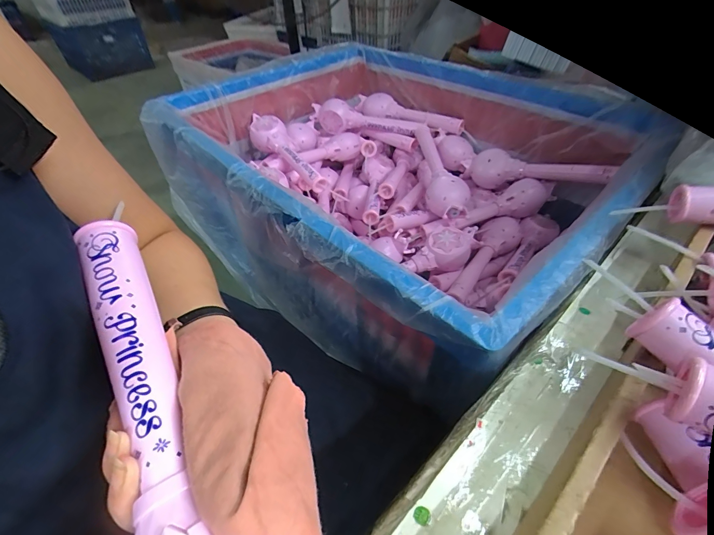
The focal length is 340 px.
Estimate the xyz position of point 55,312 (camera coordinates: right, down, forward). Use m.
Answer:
(-0.160, 0.024, 0.182)

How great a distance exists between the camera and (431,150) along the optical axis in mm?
800

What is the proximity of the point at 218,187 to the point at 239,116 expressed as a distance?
0.920ft

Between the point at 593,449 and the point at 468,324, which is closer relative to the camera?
the point at 593,449

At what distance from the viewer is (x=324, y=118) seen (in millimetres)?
886

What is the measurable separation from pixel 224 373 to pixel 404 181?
0.763 m

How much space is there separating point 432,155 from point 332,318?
505 millimetres

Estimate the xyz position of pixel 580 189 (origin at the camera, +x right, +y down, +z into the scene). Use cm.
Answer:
(45.6, -15.9, 70.0)

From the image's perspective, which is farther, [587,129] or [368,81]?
[368,81]

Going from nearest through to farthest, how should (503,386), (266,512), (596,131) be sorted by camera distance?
1. (266,512)
2. (503,386)
3. (596,131)

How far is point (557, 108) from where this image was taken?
27.40 inches

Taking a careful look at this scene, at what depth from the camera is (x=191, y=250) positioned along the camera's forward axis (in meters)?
0.329

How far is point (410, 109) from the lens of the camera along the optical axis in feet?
2.831

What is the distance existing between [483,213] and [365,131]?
1.259ft

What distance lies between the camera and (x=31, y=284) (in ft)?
0.557

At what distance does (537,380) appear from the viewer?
0.287 meters

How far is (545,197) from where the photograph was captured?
2.482 ft

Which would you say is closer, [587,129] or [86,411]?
[86,411]

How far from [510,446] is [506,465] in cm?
1.5

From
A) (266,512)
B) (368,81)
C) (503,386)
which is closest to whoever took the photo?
(266,512)

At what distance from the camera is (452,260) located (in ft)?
2.129

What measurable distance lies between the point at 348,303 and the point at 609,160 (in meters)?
0.613

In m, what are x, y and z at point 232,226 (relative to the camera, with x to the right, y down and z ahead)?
(-0.245, -0.080, 0.673)
